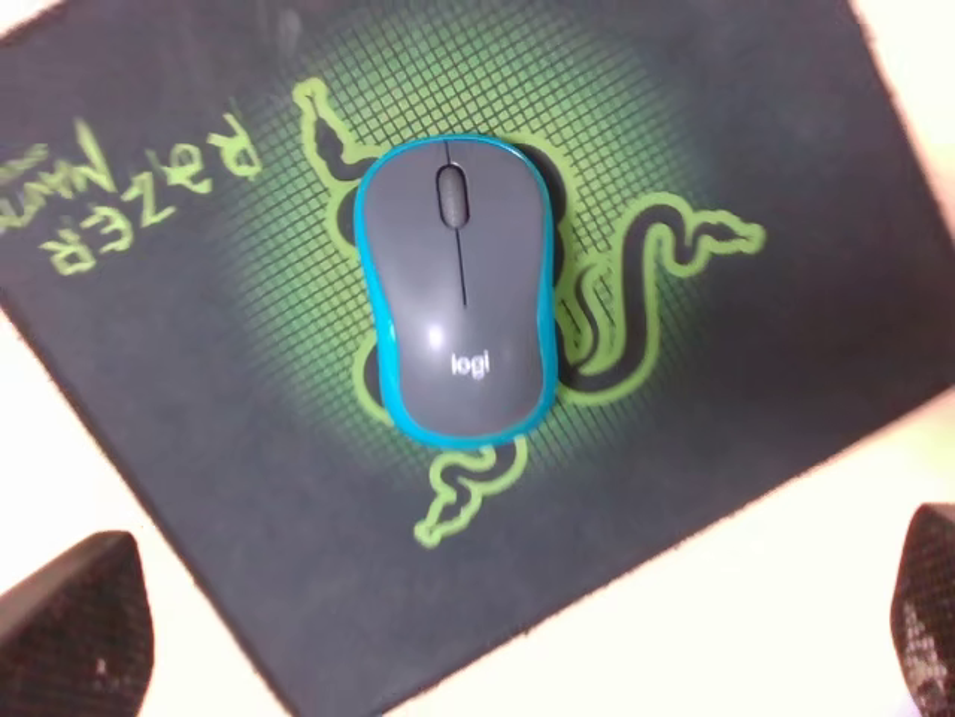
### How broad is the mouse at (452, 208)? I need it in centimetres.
~5.5 centimetres

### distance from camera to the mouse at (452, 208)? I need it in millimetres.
~264 millimetres

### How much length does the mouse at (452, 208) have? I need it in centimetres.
~9.6 centimetres

